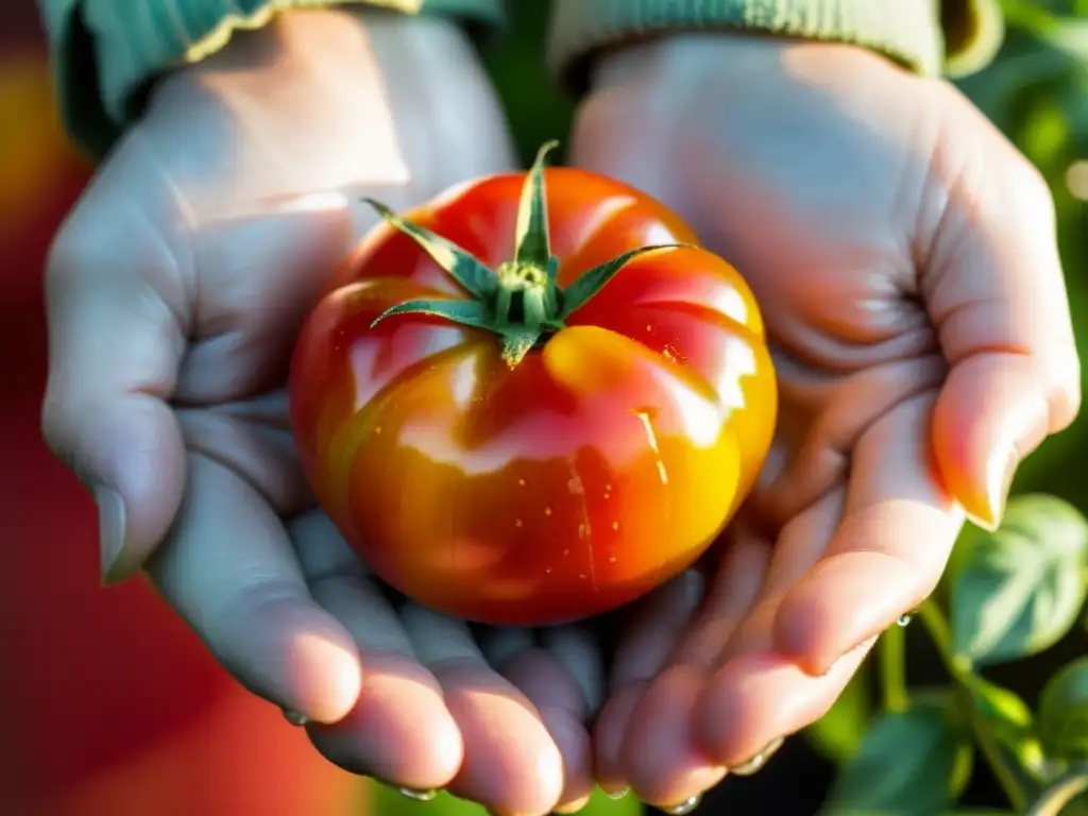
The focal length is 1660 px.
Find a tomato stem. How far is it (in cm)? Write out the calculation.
Pixel: (515, 279)
Endpoints: (372, 323), (685, 244)
Apparent span = √((685 - 372)² + (323 - 244)²) = 323 px
True span ≈ 6.1 cm
Distance from the camera = focal length × true span / apparent span = 1660 × 6.1 / 323 = 31.3 cm
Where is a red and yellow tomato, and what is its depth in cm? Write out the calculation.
Pixel: (542, 415)
Endpoints: (298, 442), (770, 360)
Apparent span = √((770 - 298)² + (442 - 360)²) = 479 px
True span ≈ 8.9 cm
Distance from the camera = focal length × true span / apparent span = 1660 × 8.9 / 479 = 30.8 cm
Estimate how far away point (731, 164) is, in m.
0.383
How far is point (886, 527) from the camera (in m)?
0.311
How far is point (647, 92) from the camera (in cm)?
41.2
